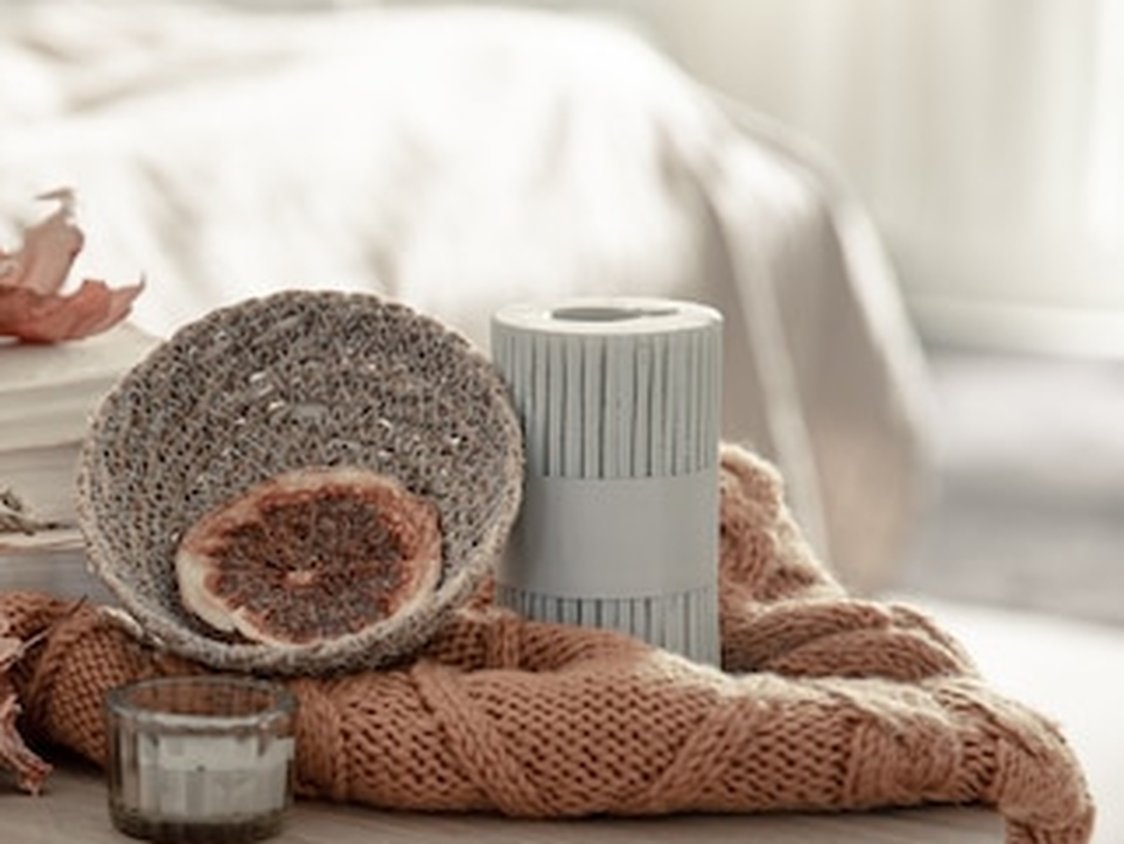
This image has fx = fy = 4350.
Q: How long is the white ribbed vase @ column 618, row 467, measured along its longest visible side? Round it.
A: ~0.1m
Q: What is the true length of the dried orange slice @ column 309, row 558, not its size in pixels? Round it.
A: ~0.1m
